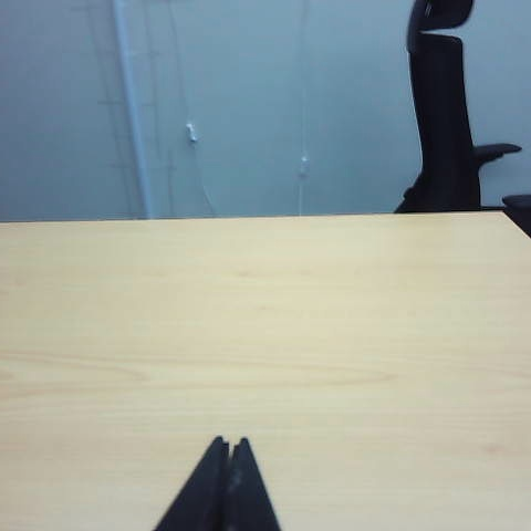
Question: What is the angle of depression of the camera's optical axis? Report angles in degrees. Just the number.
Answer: 24

